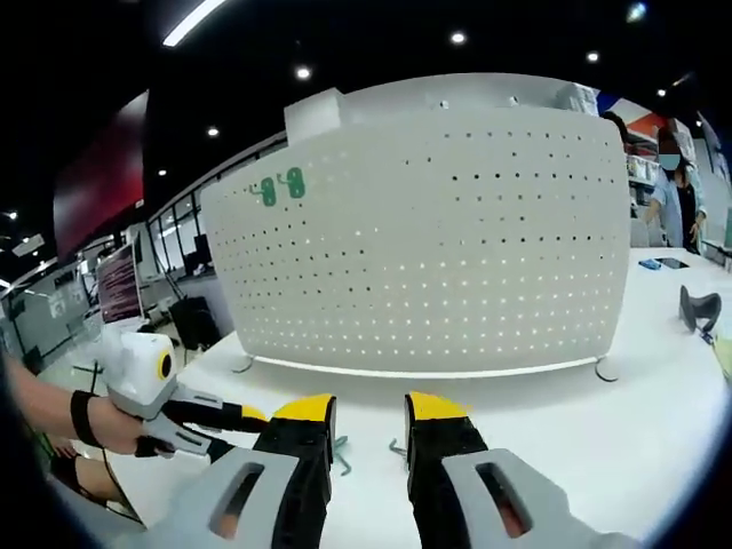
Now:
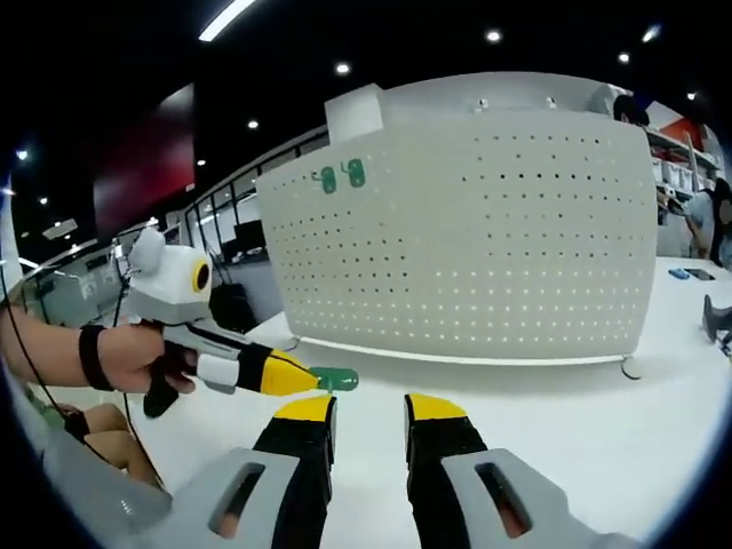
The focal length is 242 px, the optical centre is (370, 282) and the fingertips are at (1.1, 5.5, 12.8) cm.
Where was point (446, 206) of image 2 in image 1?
[404, 213]
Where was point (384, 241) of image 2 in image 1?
[343, 253]
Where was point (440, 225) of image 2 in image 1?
[400, 234]
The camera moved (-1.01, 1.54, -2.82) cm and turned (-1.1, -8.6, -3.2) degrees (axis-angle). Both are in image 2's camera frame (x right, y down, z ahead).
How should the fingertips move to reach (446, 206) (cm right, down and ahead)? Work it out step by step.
Match in image 1: (404, 213)
Lens distortion: small
Without the rotation = (404, 213) rotated by (1.1, 8.6, 3.2) degrees = (447, 209)
Parallax in y = 209 - 206 = 3 px, too small to triangulate
Depth ≈ 30.1 cm
Right of the camera ≈ 10.2 cm
Down from the camera ≈ -10.2 cm
From the fingertips = (right, down, depth) - fingertips = (10.2, -10.2, 30.1) - (1.1, 5.5, 12.8) = (9.1, -15.7, 17.3) cm
If I closed now, would that point be between the fingertips? no
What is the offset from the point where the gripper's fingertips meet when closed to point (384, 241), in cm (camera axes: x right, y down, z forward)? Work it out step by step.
Match in image 1: (343, 253)
Lens distortion: small
Without the rotation = (343, 253) rotated by (1.1, 8.6, 3.2) degrees = (381, 248)
Parallax in y = 248 - 241 = 7 px, too small to triangulate
Depth ≈ 36.1 cm
Right of the camera = (x - centre x) * depth / focal length = (384 - 370) * 36.1 / 242 = 2.1 cm
Down from the camera = (y - centre y) * depth / focal length = (241 - 282) * 36.1 / 242 = -6.1 cm
From the fingertips = (right, down, depth) - fingertips = (2.1, -6.1, 36.1) - (1.1, 5.5, 12.8) = (1.0, -11.6, 23.3) cm
If I closed now, would that point be between the fingertips? no
